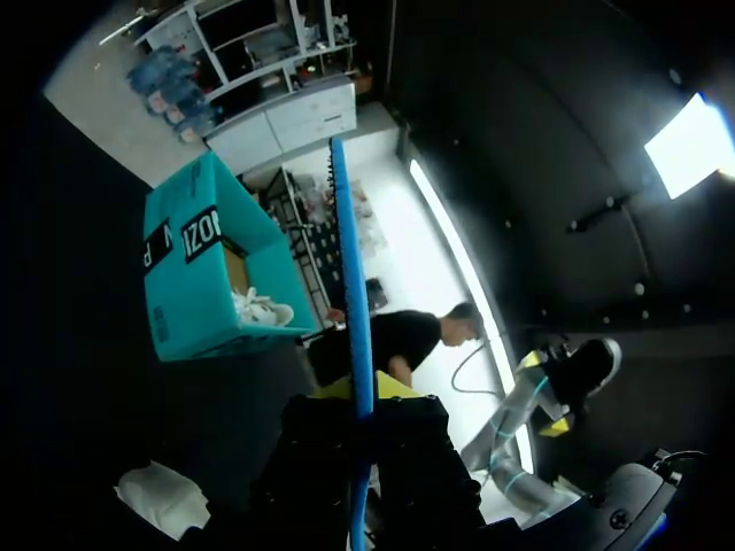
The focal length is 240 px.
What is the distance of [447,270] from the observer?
3.35 metres

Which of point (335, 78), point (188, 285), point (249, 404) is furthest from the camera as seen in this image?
point (335, 78)

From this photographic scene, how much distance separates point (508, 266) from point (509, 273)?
9.9cm

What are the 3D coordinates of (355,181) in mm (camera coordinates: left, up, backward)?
(200, 1577, -3606)

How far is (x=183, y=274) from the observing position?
0.24 meters

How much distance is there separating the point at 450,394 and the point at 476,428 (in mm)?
783

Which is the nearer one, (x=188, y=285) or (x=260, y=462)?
(x=188, y=285)

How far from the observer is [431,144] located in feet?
10.94

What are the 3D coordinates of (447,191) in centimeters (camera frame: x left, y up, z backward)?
(-116.0, 132.8, -324.8)

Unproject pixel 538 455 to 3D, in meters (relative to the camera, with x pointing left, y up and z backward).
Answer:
(-2.764, -2.822, -2.427)

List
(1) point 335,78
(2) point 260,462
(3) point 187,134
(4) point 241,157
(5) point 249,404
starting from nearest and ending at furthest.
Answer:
(2) point 260,462 < (5) point 249,404 < (3) point 187,134 < (1) point 335,78 < (4) point 241,157

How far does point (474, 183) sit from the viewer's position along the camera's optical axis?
10.406 feet

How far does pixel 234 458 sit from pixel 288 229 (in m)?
2.62

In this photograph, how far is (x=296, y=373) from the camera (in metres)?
0.77

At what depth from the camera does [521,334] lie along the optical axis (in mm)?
2779

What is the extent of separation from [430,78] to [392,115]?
93.5 centimetres

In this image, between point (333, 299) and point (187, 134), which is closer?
point (187, 134)

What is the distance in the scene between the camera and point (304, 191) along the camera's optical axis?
334.6 centimetres

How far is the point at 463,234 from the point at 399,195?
4.171 feet

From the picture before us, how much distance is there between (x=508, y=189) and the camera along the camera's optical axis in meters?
2.56

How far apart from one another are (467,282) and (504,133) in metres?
2.13

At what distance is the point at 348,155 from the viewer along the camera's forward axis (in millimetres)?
3388
